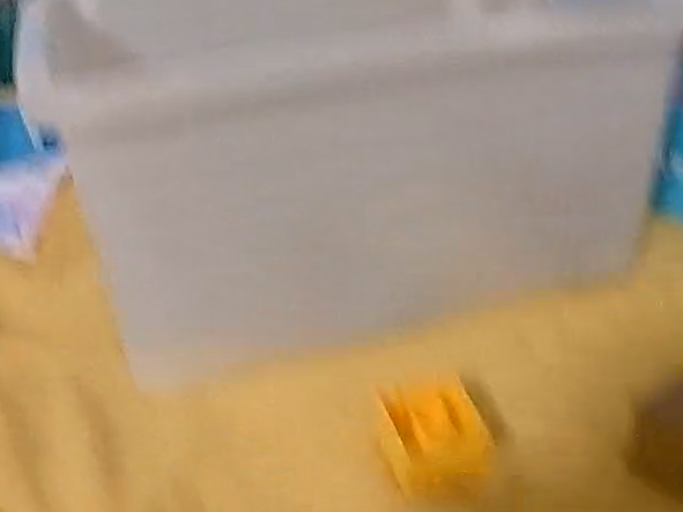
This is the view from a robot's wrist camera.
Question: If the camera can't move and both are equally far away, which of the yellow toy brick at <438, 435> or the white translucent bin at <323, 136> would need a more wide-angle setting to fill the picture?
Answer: the white translucent bin

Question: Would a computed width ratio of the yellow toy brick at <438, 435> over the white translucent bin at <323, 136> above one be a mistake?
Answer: yes

